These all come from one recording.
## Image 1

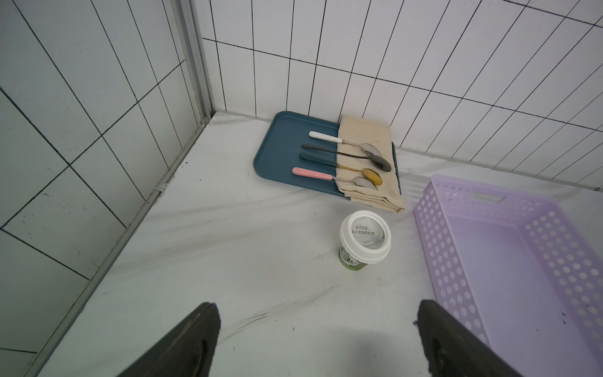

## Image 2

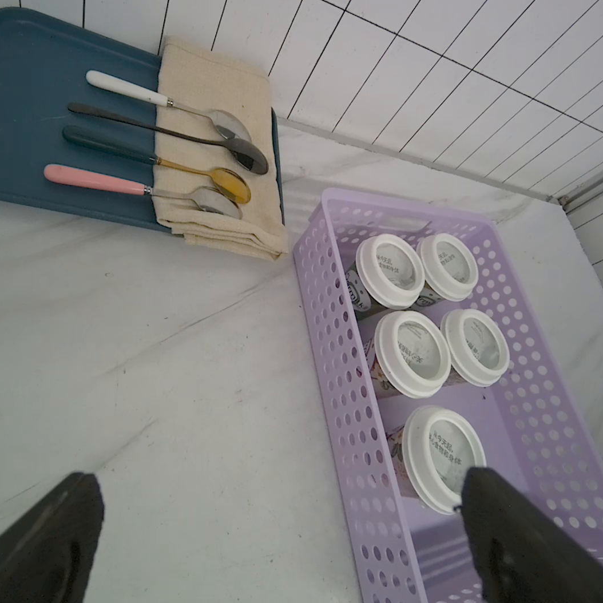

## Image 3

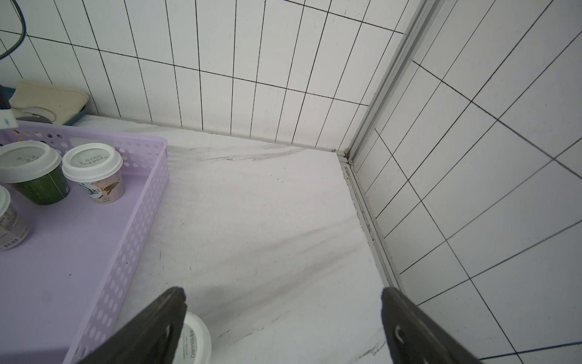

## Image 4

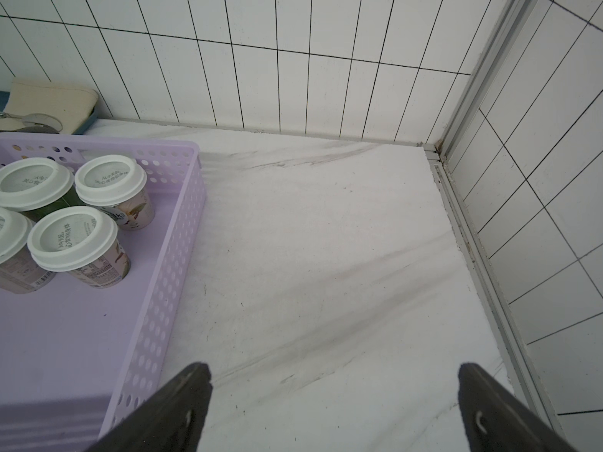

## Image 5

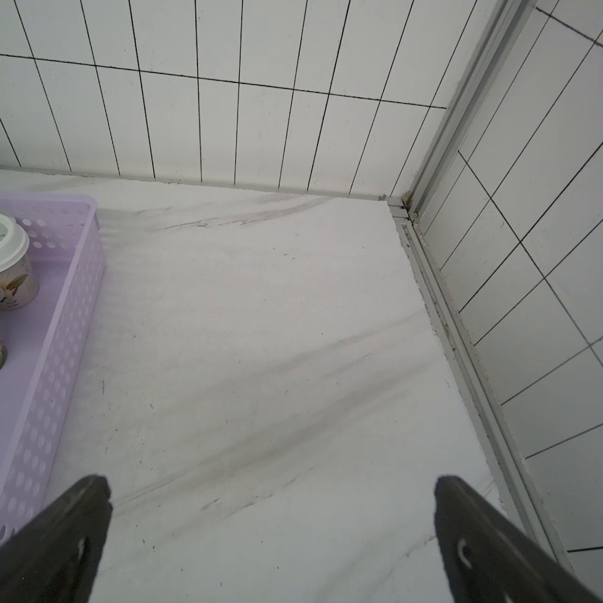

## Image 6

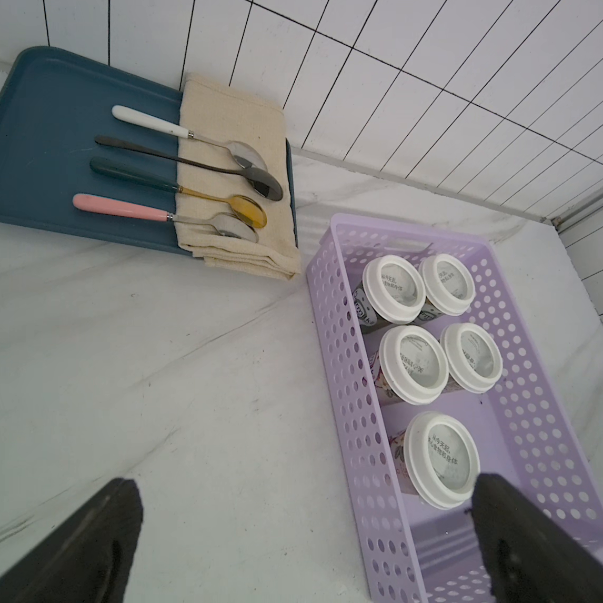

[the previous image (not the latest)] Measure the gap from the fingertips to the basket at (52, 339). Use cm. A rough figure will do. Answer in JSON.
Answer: {"estimate_cm": 25}
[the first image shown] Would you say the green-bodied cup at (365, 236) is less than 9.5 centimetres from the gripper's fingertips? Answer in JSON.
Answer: {"estimate": false}
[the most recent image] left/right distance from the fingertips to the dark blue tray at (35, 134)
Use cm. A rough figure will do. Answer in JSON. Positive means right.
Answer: {"right_cm": -26}
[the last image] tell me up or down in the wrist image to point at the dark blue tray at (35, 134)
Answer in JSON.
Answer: {"estimate": "up"}
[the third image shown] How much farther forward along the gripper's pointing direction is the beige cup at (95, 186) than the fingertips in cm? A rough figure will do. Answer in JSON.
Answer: {"estimate_cm": 22}
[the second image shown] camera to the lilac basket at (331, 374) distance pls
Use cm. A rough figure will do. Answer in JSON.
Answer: {"estimate_cm": 34}
